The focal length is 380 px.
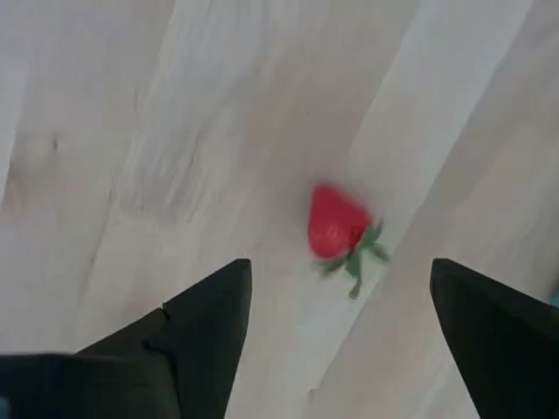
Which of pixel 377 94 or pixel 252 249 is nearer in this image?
pixel 377 94

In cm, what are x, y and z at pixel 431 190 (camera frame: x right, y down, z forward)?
(7.5, -1.0, 18.1)

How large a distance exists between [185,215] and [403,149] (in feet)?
0.354

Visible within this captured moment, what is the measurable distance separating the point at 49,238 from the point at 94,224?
0.076 feet

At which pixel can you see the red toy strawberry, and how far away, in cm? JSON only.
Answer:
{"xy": [338, 225], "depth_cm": 16.0}

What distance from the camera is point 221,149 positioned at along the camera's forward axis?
17.5cm

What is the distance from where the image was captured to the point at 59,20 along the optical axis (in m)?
0.159

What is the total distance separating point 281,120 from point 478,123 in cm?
9.3

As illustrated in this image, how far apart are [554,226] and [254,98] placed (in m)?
0.167

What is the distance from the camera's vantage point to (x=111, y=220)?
0.184 meters

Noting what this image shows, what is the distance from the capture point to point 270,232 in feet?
0.606

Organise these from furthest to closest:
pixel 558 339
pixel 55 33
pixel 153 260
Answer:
1. pixel 153 260
2. pixel 55 33
3. pixel 558 339

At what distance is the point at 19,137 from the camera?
173 millimetres

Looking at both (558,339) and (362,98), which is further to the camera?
(362,98)

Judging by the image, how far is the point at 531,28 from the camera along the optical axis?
157 millimetres

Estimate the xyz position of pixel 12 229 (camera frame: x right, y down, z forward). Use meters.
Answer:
(-0.125, 0.010, 0.186)

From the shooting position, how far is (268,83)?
0.166m

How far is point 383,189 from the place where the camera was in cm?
18.0
